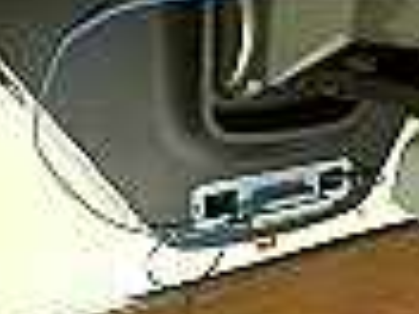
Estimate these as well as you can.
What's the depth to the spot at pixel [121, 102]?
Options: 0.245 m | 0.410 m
0.410 m
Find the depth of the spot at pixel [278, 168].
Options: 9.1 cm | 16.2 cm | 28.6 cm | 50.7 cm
50.7 cm
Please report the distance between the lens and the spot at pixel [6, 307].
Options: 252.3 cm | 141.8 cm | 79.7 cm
79.7 cm
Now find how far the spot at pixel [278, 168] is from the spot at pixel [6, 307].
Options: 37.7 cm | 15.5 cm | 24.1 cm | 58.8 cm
58.8 cm
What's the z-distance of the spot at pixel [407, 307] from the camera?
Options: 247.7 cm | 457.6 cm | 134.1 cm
134.1 cm
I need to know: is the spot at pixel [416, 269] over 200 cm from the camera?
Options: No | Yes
No
